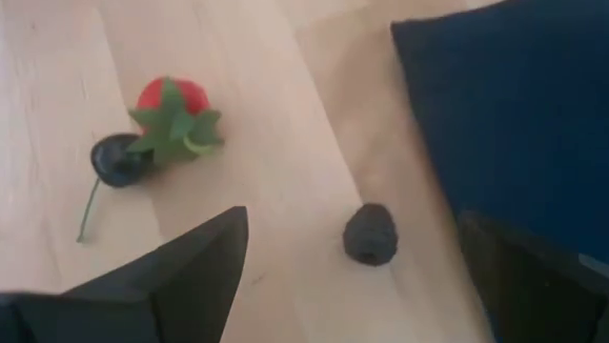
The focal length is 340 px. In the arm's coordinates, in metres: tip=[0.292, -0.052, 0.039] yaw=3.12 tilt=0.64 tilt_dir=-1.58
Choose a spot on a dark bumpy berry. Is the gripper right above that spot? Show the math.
Dark bumpy berry: at (368, 235)
Going straight down, the gripper lands at: (350, 237)
Error right in the image: about 0.007 m
Error up in the image: about 0.000 m
Image right, in the arm's axes = (cos(yaw), sin(yaw)) = (cos(3.12), sin(3.12)) = (-1.000, 0.022)
Image up, in the arm's axes = (-sin(yaw), cos(yaw)) = (-0.022, -1.000)
Move = error right * image right + error up * image up = 0.007 * (-1.000, 0.022) + 0.000 * (-0.022, -1.000) = (-0.007, 0.000) m
New position = tip + move = (0.292, -0.052) + (-0.007, 0.000) = (0.285, -0.052) m
Length of the move = sqrt((-0.007)^2 + 0.000^2) = 0.007 m
Lined up (within 0.02 m)? 0.007 < 0.02, so yes
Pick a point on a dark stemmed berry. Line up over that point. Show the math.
Dark stemmed berry: at (118, 158)
Going straight down, the gripper lands at: (350, 237)
Error right in the image: about -0.096 m
Error up in the image: about 0.031 m
Image right, in the arm's axes = (cos(yaw), sin(yaw)) = (cos(3.12), sin(3.12)) = (-1.000, 0.022)
Image up, in the arm's axes = (-sin(yaw), cos(yaw)) = (-0.022, -1.000)
Move = error right * image right + error up * image up = -0.096 * (-1.000, 0.022) + 0.031 * (-0.022, -1.000) = (0.095, -0.033) m
New position = tip + move = (0.292, -0.052) + (0.095, -0.033) = (0.387, -0.085) m
Length of the move = sqrt(0.095^2 + (-0.033)^2) = 0.101 m
Lined up before the move (within 0.02 m)? 0.101 >= 0.02, so no
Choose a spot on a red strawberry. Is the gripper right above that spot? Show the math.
Red strawberry: at (171, 107)
Going straight down, the gripper lands at: (350, 237)
Error right in the image: about -0.072 m
Error up in the image: about 0.049 m
Image right, in the arm's axes = (cos(yaw), sin(yaw)) = (cos(3.12), sin(3.12)) = (-1.000, 0.022)
Image up, in the arm's axes = (-sin(yaw), cos(yaw)) = (-0.022, -1.000)
Move = error right * image right + error up * image up = -0.072 * (-1.000, 0.022) + 0.049 * (-0.022, -1.000) = (0.071, -0.051) m
New position = tip + move = (0.292, -0.052) + (0.071, -0.051) = (0.363, -0.103) m
Length of the move = sqrt(0.071^2 + (-0.051)^2) = 0.087 m
Lined up (within 0.02 m)? 0.087 >= 0.02, so no
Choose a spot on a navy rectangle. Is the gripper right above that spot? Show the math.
Navy rectangle: at (526, 119)
Going straight down, the gripper lands at: (350, 237)
Error right in the image: about 0.079 m
Error up in the image: about 0.052 m
Image right, in the arm's axes = (cos(yaw), sin(yaw)) = (cos(3.12), sin(3.12)) = (-1.000, 0.022)
Image up, in the arm's axes = (-sin(yaw), cos(yaw)) = (-0.022, -1.000)
Move = error right * image right + error up * image up = 0.079 * (-1.000, 0.022) + 0.052 * (-0.022, -1.000) = (-0.080, -0.050) m
New position = tip + move = (0.292, -0.052) + (-0.080, -0.050) = (0.212, -0.102) m
Length of the move = sqrt((-0.080)^2 + (-0.050)^2) = 0.094 m
Lined up (within 0.02 m)? 0.094 >= 0.02, so no
